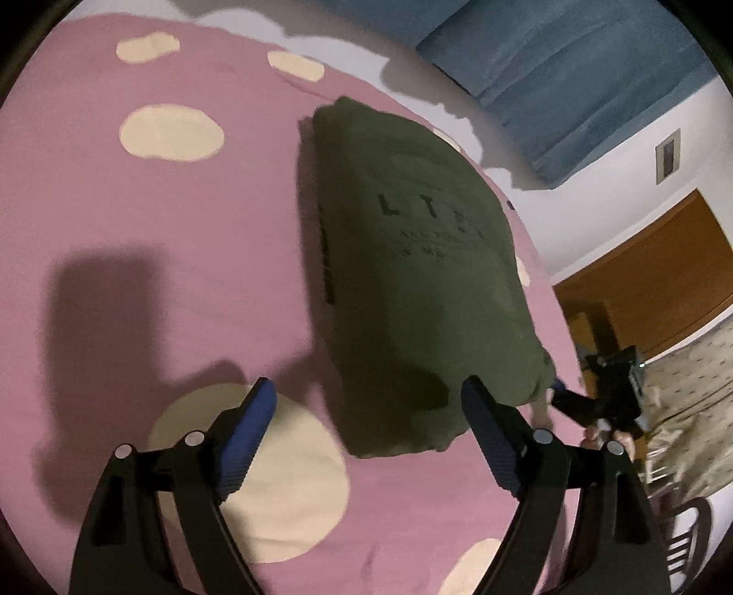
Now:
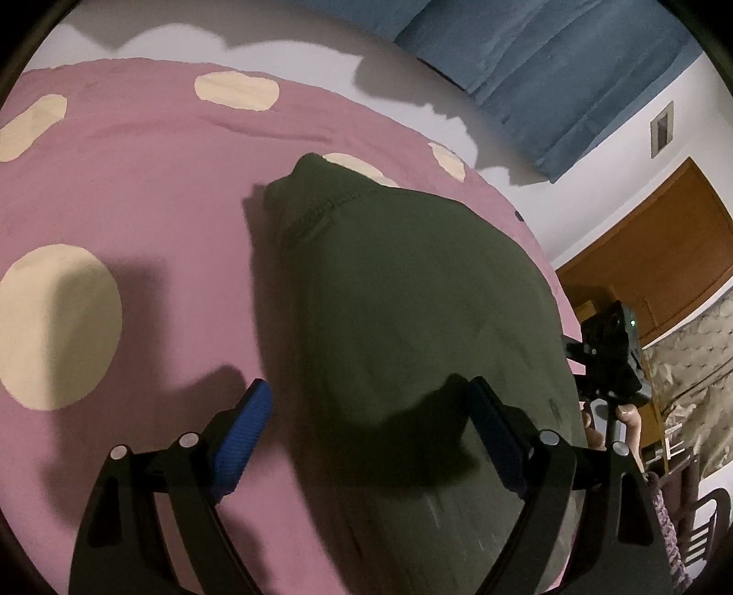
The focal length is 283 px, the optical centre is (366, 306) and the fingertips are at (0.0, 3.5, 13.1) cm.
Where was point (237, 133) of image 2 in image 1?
[297, 89]
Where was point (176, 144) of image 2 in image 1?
[258, 85]
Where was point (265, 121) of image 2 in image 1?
[315, 86]
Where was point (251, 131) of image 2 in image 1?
[306, 90]
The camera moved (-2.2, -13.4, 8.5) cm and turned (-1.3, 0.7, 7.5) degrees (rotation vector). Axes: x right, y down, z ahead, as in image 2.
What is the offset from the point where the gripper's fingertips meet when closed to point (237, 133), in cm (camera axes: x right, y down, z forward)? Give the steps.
Same point in image 1: (297, 89)
Lens distortion: too large to triangulate
Depth: about 20.2 cm
Right of the camera: about -11.8 cm
Down from the camera: about -15.8 cm
From the fingertips = (right, down, depth) - fingertips = (-11.8, -15.8, 20.2) - (0.0, 3.5, 13.1) = (-11.8, -19.3, 7.1) cm
If I closed now, would that point be between the fingertips? no
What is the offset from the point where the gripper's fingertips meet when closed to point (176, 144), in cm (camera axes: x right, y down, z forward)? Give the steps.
Same point in image 1: (258, 85)
Lens distortion: too large to triangulate
Depth: about 15.9 cm
Right of the camera: about -15.2 cm
Down from the camera: about -13.0 cm
From the fingertips = (right, down, depth) - fingertips = (-15.2, -13.0, 15.9) - (0.0, 3.5, 13.1) = (-15.2, -16.5, 2.8) cm
If I closed now, would that point be between the fingertips? no
